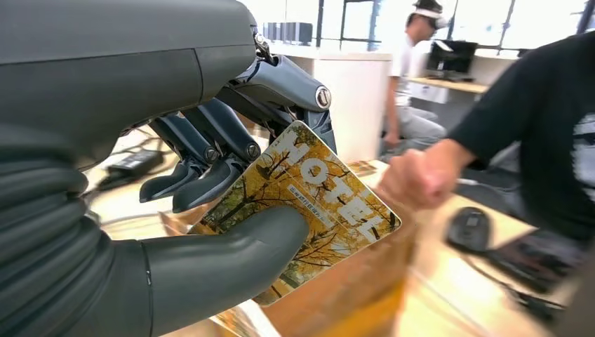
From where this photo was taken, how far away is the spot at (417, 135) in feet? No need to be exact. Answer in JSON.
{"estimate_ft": 6}
